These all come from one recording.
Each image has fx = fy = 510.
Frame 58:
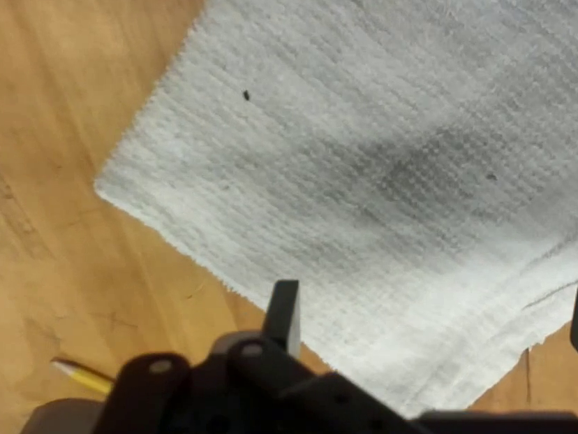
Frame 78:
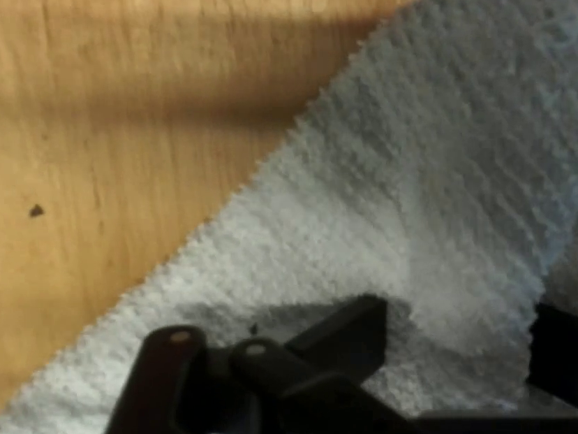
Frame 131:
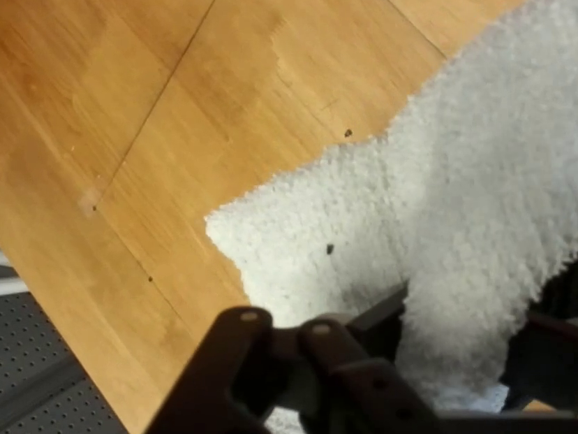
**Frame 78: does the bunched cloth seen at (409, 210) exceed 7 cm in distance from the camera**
yes

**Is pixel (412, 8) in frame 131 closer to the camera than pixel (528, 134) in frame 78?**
no

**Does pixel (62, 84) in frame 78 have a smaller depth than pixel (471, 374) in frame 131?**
no

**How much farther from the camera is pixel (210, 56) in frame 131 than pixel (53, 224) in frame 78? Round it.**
23 cm

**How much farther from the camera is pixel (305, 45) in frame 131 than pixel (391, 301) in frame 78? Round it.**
21 cm

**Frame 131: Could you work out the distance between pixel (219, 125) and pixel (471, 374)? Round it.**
31 cm

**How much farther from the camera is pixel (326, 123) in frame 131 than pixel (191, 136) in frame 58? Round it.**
13 cm

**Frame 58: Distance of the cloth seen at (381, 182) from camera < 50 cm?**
yes

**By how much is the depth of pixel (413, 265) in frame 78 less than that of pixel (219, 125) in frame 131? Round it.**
27 cm

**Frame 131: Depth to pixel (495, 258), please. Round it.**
12 cm

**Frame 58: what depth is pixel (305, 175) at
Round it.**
22 cm

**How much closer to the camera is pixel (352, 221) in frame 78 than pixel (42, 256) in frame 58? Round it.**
14 cm

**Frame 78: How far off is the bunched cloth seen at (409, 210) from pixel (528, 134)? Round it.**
4 cm

